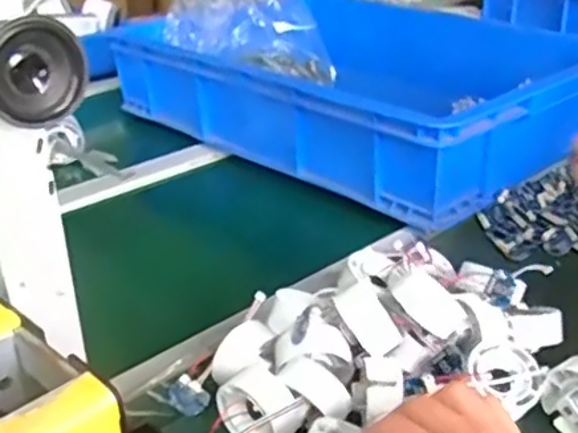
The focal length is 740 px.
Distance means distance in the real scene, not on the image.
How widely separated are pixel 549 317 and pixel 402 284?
0.116 m

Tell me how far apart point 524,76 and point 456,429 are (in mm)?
753

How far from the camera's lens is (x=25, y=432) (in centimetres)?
30.9

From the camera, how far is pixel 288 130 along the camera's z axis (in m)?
0.850

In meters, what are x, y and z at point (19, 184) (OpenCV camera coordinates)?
(-0.149, -0.017, 0.417)

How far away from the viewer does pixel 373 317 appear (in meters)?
0.522

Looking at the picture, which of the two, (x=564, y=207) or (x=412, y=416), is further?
(x=564, y=207)

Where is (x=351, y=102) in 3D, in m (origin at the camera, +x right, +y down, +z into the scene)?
(0.066, -0.119, 0.771)

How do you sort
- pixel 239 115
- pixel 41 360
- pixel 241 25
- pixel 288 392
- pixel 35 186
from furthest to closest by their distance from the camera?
pixel 241 25 → pixel 239 115 → pixel 288 392 → pixel 35 186 → pixel 41 360

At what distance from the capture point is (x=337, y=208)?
828 mm

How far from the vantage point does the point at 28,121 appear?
1.231ft

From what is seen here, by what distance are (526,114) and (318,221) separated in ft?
0.832

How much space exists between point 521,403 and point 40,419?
0.324m

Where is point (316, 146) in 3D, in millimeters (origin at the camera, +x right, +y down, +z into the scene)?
(31, -79, 831)

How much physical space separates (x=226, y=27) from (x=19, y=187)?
2.331 ft

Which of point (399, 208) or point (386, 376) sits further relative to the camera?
point (399, 208)

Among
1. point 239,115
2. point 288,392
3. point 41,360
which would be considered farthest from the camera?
point 239,115

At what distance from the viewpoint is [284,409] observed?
46.5cm

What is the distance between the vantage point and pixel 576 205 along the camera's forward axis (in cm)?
78.0

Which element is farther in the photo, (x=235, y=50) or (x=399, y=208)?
(x=235, y=50)

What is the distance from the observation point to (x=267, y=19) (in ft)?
3.599

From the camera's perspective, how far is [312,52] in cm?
111.2

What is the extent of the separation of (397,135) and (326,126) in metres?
0.110
